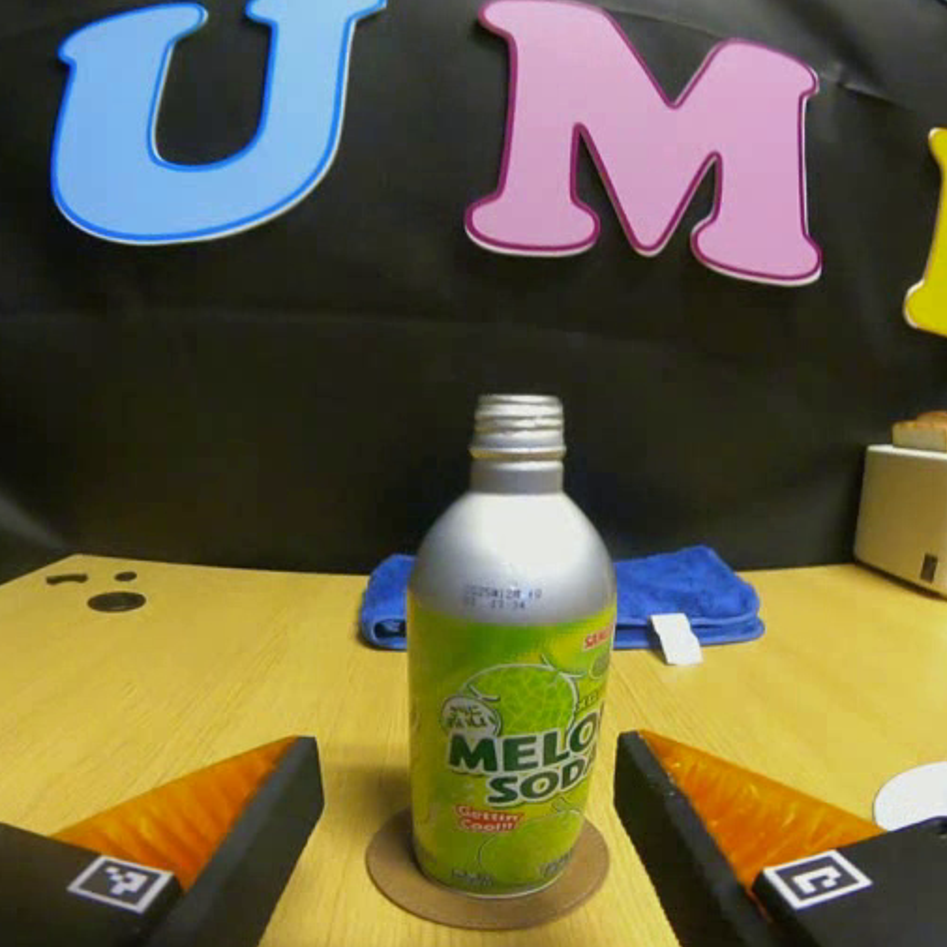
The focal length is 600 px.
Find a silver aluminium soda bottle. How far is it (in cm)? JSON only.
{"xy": [511, 664], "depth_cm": 14.3}
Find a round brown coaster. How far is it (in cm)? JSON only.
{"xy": [486, 912], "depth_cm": 15.1}
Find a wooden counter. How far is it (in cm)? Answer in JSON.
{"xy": [17, 721], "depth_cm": 24.1}
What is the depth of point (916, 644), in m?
0.362
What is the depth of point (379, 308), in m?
0.460
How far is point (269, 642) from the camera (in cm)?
39.4
